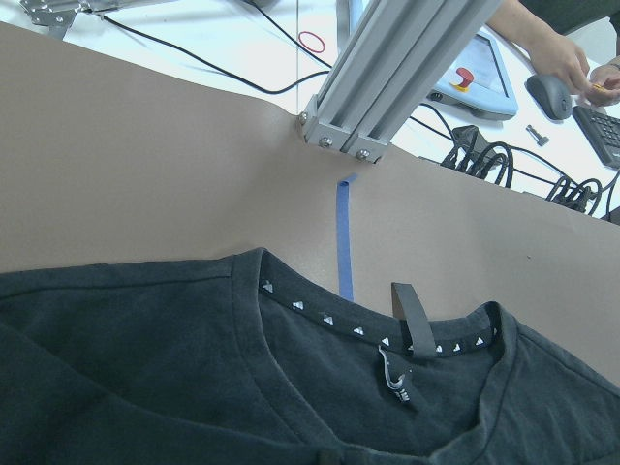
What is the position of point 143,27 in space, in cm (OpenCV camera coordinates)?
(-18.6, -23.2, 50.1)

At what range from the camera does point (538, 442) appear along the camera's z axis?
28.8 centimetres

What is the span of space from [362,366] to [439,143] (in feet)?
1.387

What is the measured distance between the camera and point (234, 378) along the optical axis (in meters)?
0.229

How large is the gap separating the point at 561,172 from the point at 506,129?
4.44 inches

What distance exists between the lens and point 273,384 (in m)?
0.234

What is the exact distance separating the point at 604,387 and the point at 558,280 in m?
0.094

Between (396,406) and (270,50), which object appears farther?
(270,50)

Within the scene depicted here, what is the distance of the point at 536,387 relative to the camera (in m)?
0.313

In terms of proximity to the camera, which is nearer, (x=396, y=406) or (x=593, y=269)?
(x=396, y=406)

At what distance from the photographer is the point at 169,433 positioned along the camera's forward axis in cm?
20.5

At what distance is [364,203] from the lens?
343 mm

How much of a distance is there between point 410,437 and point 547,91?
30.19 inches

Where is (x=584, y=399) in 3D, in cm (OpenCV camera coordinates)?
(19.9, 12.0, 32.6)

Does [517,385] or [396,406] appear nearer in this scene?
[396,406]

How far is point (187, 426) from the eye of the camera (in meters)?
0.210

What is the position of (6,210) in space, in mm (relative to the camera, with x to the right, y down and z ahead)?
(-157, -13, 231)

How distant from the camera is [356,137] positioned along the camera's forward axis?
1.125ft

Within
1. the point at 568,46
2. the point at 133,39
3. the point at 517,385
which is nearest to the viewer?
the point at 517,385

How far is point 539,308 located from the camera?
36.5cm

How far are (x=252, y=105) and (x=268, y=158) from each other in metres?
0.050

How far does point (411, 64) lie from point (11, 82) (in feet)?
0.814

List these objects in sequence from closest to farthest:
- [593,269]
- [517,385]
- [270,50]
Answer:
[517,385], [593,269], [270,50]
